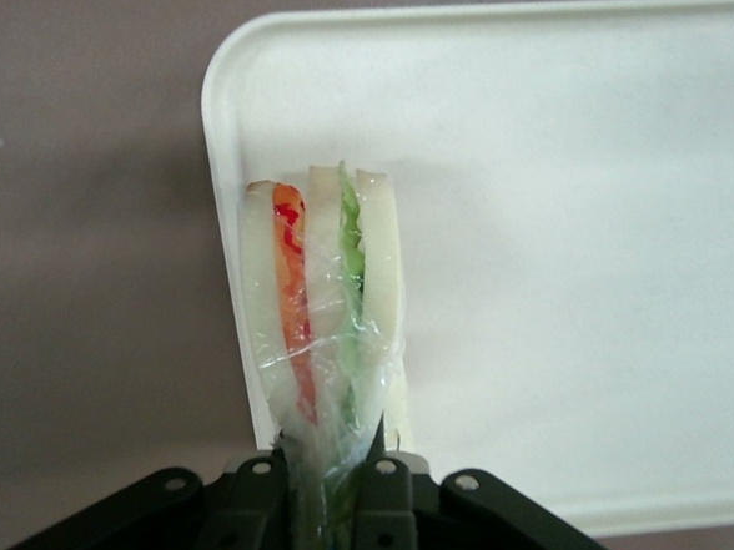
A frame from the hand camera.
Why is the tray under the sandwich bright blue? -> The tray isn't blue; it's white.
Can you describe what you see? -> My black gripper is at a sandwich in clear plastic wrap, with red and green fillings between white bread, over a white tray on a greyish-brown surface.
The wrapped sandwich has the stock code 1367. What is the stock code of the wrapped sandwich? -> It's 1367.
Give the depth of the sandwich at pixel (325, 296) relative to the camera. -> 133 millimetres
